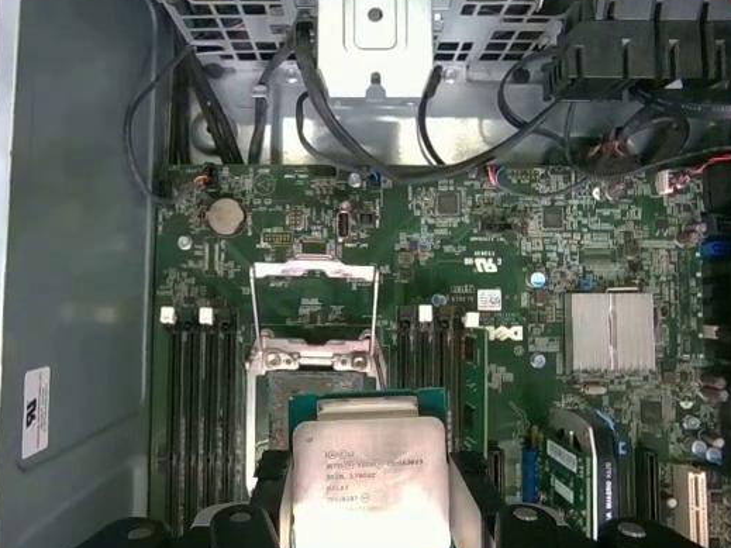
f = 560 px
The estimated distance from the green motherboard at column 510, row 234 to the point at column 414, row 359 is 0.087 m.
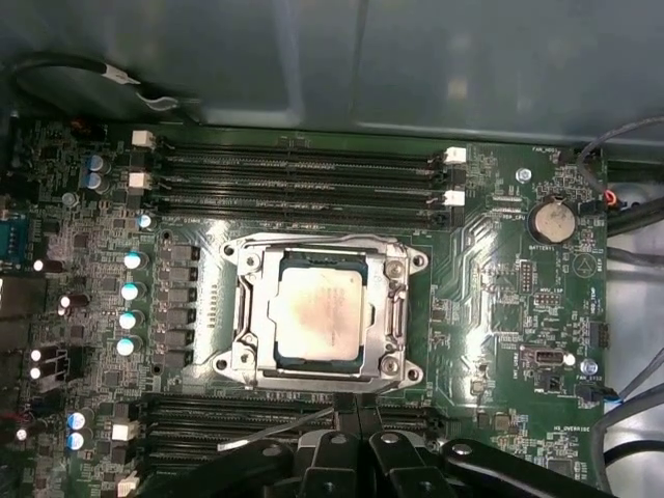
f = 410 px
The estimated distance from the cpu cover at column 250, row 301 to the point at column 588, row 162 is 0.180 m.
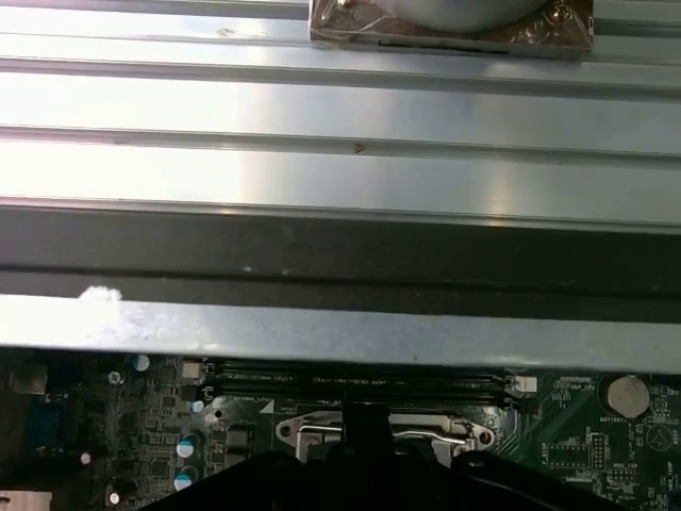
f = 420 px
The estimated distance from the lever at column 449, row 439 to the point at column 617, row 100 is 0.210 m.
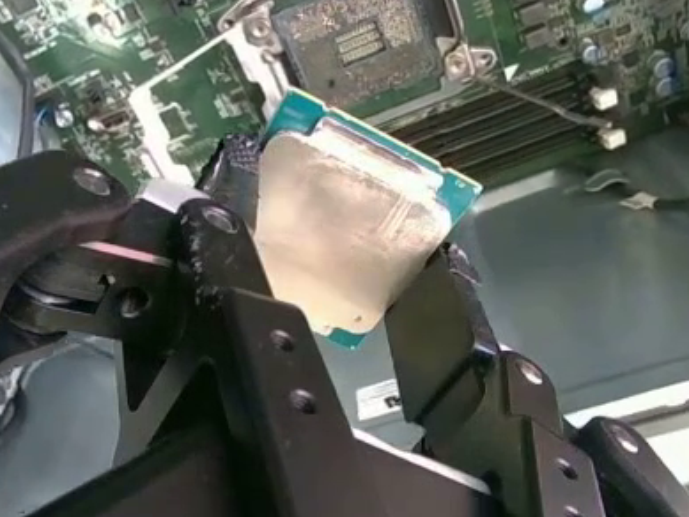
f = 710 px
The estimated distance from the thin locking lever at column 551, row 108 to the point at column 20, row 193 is 0.269 m.
